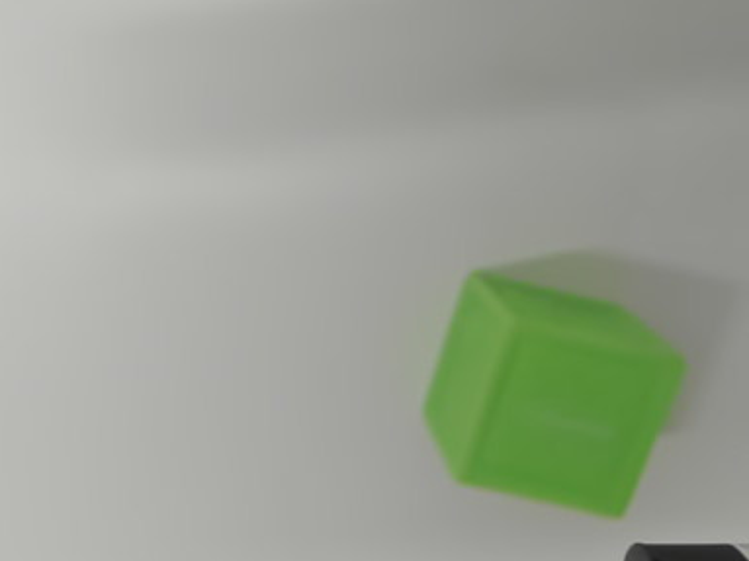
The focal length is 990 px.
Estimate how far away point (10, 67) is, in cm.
31.8
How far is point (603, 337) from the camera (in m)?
0.295
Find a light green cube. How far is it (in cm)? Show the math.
Location: (552, 393)
Endpoints: (436, 368), (664, 424)
Size in the image = sqrt((664 - 436)^2 + (424 - 368)^2) = 235 px
True size ≈ 7.4 cm
Distance = focal length * true size / size in the image = 990 * 7.4 / 235 = 31.2 cm
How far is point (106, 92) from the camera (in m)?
0.320
